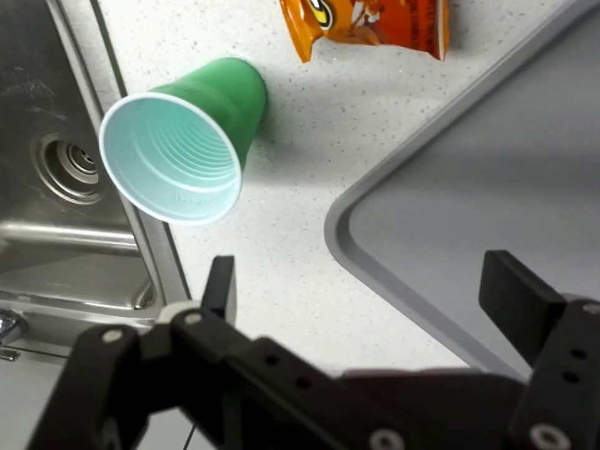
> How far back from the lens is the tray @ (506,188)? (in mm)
352 mm.
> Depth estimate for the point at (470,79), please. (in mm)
316 mm.
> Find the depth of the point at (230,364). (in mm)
91 mm.
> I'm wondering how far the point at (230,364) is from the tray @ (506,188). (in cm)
31.4 cm.
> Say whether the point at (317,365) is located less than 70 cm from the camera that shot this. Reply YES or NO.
YES.
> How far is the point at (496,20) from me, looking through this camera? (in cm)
29.3 cm.
